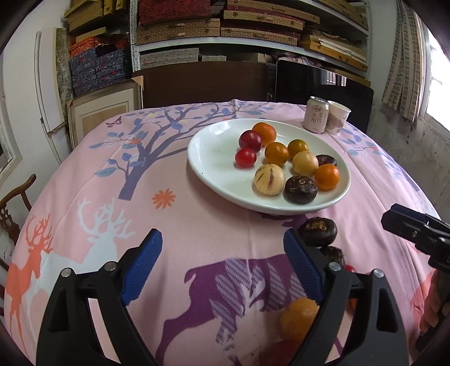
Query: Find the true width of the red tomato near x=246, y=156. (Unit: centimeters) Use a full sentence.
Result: A grasp on the red tomato near x=246, y=156 requires a jaw opening of about 3.2 cm.
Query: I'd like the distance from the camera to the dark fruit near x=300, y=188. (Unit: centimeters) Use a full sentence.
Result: In camera coordinates, the dark fruit near x=300, y=188 has a depth of 19.1 cm.
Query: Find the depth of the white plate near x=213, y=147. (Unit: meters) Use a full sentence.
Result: Relative to the camera, the white plate near x=213, y=147 sits at a depth of 0.291 m.
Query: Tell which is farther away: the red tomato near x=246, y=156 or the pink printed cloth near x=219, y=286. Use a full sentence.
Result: Given the red tomato near x=246, y=156 and the pink printed cloth near x=219, y=286, the farther one from the lens is the red tomato.
